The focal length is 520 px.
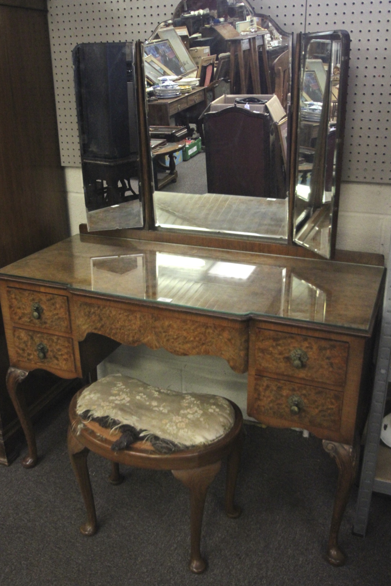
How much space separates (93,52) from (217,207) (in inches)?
30.4

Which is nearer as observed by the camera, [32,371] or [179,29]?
[179,29]

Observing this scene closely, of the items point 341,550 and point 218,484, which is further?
point 218,484

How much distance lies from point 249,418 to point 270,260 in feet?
3.01

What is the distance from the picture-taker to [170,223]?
6.95ft

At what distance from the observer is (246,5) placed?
5.64 feet

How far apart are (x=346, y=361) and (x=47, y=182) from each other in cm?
148

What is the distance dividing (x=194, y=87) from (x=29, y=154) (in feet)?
2.45

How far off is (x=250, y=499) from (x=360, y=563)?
443mm

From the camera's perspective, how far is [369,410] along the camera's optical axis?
6.04 ft

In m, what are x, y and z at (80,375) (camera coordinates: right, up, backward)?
(-0.43, -0.31, -1.94)

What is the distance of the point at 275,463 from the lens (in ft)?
7.23

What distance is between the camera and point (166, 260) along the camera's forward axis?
1927mm

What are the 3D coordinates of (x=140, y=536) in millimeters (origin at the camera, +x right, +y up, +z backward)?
(-196, -863, -1851)

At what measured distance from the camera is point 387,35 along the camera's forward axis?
1623 mm

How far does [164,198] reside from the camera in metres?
2.10

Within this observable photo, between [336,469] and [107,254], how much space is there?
128cm

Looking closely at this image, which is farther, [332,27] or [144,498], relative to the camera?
[144,498]

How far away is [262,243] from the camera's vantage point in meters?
1.95

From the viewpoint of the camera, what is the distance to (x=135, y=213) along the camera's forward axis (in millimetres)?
2141

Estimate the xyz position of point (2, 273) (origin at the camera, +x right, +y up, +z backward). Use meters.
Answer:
(-0.70, 0.07, -1.86)
